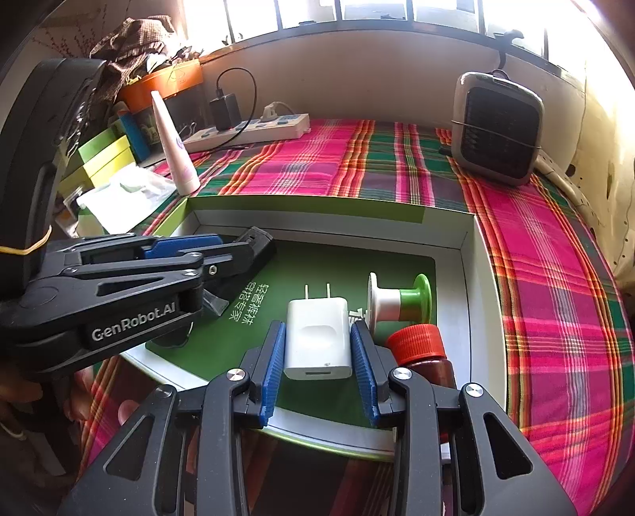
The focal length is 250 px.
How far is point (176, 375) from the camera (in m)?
0.124
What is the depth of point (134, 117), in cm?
40.5
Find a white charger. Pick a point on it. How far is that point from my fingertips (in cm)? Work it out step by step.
Where the fingertips would meet: at (317, 333), depth ≈ 12.9 cm
White charger: at (318, 337), depth ≈ 11.3 cm
Ahead = object depth - fingertip depth = 11.3 - 12.9 = -1.6 cm
Right of the fingertips ≈ 0.0 cm
Down from the fingertips ≈ -0.2 cm
Straight-line distance = sqrt(ahead^2 + right^2 + down^2) = sqrt((-1.6)^2 + 0.0^2 + (-0.2)^2) = 1.6 cm
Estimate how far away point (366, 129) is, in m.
0.362
